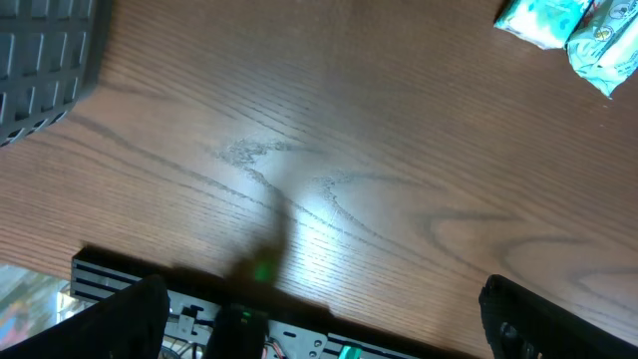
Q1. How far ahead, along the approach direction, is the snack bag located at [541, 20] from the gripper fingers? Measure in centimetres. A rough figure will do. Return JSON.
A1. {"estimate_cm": 20}

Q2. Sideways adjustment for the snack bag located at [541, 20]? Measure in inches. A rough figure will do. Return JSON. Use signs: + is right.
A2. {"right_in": 7}

